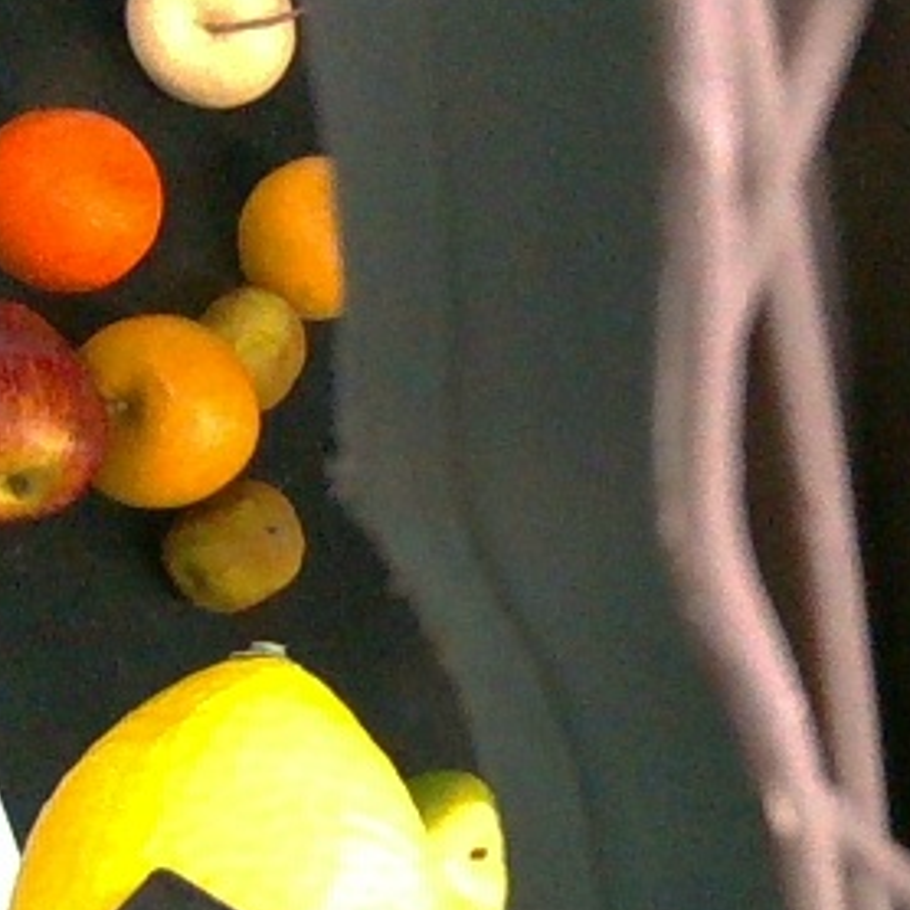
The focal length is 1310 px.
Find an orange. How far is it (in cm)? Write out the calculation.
Location: (63, 188)
Edge pixels: (65, 109), (65, 292)
Apparent size = 292 - 109 = 183 px
True size ≈ 7.3 cm
Depth = focal length * true size / apparent size = 1310 * 7.3 / 183 = 52.3 cm
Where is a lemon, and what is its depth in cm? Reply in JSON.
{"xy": [253, 731], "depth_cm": 14.3}
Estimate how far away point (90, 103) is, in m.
0.615
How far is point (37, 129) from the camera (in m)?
0.520
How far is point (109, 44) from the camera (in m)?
0.635
